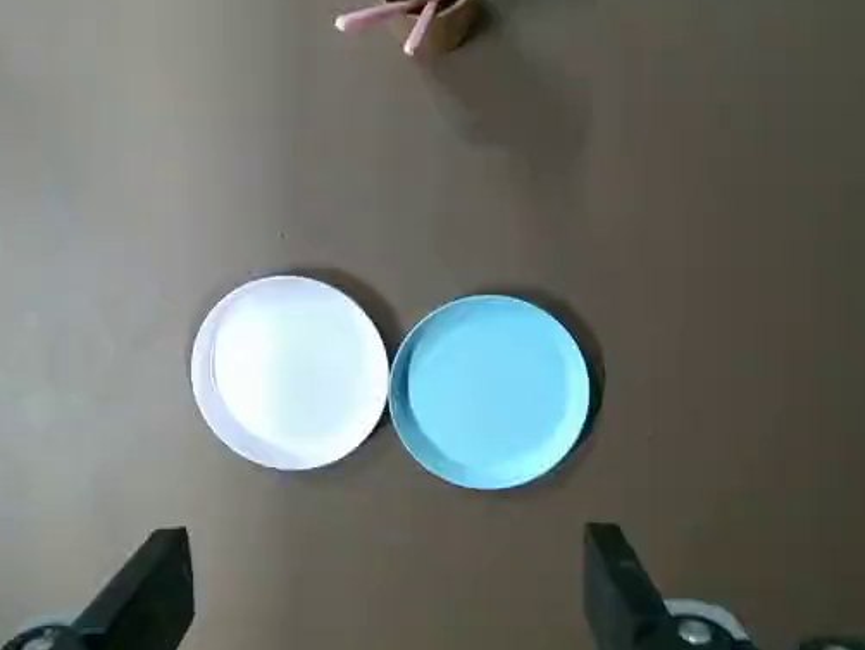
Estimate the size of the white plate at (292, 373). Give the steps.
Real span ≈ 18.5 cm
Edge pixels: (192, 372), (388, 372)
Span in pixels = 388 - 192 = 196 px
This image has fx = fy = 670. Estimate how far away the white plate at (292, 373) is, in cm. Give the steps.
Depth = focal length × real span / span in pixels = 670 × 18.5 / 196 = 63.2 cm
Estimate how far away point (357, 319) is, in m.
0.612
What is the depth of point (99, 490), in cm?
66.2
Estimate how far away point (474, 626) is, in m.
0.667
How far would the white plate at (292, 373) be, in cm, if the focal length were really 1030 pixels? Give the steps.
Depth = focal length × real span / span in pixels = 1030 × 18.5 / 196 = 97.2 cm
